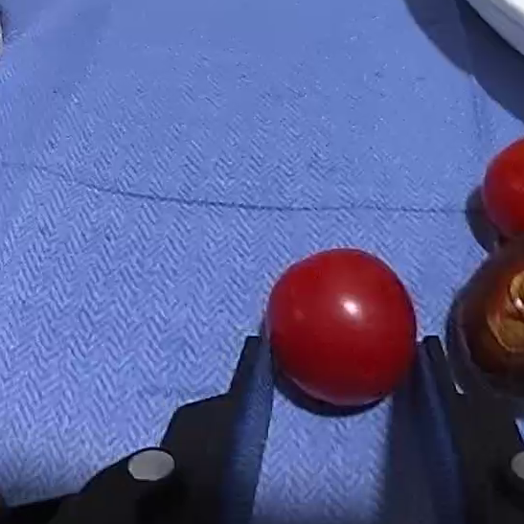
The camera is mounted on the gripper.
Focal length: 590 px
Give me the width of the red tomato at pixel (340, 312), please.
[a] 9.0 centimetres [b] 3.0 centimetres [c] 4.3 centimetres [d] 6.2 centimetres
b
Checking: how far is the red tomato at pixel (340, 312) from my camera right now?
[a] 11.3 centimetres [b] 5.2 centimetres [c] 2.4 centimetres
a
